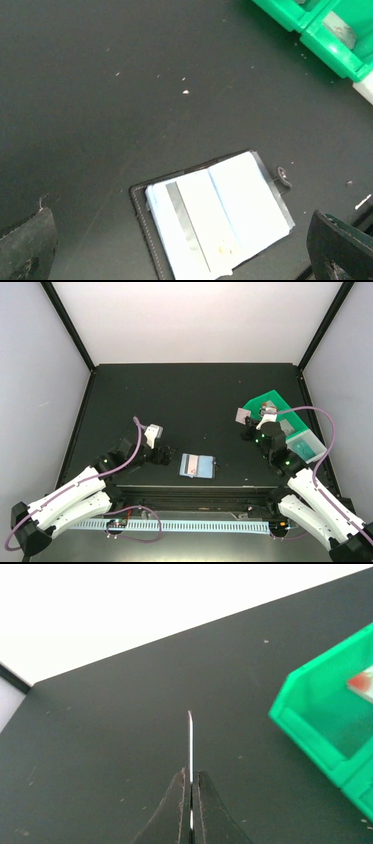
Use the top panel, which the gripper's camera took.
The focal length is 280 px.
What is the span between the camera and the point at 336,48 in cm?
41.9

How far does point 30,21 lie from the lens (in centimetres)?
27.3

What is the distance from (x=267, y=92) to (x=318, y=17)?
149 millimetres

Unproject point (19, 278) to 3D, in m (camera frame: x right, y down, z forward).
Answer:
(-0.050, 0.041, 0.081)

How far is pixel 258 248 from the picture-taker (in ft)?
0.890

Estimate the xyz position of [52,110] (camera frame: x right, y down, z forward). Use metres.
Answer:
(-0.123, -0.027, 0.249)

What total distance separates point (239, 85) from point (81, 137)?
0.684 ft

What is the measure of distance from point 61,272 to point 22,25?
235 millimetres

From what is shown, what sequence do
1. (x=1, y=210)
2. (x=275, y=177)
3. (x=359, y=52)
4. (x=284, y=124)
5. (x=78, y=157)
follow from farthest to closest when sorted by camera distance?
(x=359, y=52) → (x=284, y=124) → (x=275, y=177) → (x=78, y=157) → (x=1, y=210)

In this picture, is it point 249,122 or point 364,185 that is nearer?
point 249,122

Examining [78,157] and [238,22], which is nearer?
[78,157]

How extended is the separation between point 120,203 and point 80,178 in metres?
0.041

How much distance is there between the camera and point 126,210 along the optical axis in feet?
0.800

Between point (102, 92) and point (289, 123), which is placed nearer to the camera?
point (102, 92)

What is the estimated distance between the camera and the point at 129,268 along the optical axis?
0.747 feet

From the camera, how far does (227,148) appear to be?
12.37 inches

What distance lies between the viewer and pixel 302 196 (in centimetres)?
33.2

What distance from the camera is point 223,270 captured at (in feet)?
0.818

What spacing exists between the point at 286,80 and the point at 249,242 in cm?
24.3

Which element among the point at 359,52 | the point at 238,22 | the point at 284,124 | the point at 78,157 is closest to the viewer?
the point at 78,157

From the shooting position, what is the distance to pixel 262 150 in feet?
1.093

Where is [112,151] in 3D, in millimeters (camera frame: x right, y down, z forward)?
(-70, 10, 258)

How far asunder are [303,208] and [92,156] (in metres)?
0.243
